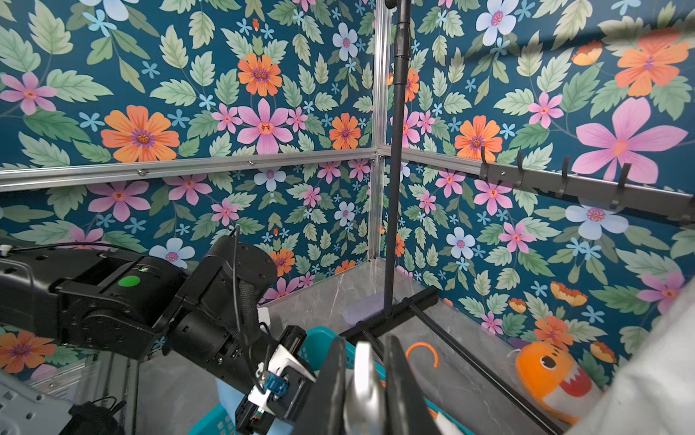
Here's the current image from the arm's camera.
The z-distance from the camera to the white clothespin at (362, 385) is 6.8 cm.
Between the point at (379, 45) and the point at (222, 162), the nearer to the camera turns out to be the point at (222, 162).
The camera is separated from the point at (427, 147) by 69.8 cm.
The direct distance between the point at (448, 249) and the white clothespin at (362, 385) works out to 69.3 cm.
